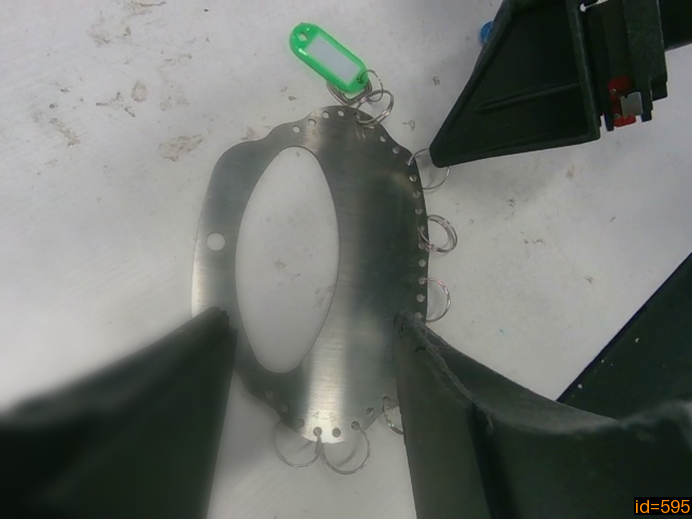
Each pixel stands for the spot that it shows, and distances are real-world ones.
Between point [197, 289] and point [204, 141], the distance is 0.07 metres.
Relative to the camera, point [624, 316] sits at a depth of 0.30 metres.
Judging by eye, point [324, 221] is 0.24 metres from the camera.
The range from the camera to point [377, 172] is 0.26 metres.
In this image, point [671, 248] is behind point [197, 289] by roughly 0.12 metres.
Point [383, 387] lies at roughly 0.24 metres from the camera.
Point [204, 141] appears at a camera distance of 0.23 metres.
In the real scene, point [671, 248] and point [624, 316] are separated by 0.07 metres, point to point.
